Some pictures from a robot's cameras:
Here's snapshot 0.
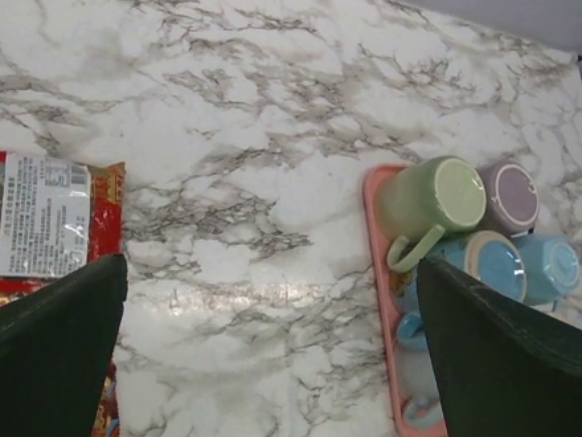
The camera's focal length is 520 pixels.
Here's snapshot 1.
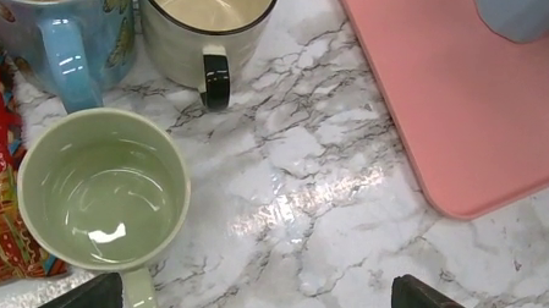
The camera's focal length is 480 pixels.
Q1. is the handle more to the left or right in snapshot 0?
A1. right

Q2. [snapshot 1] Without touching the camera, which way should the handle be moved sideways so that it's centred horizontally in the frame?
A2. right

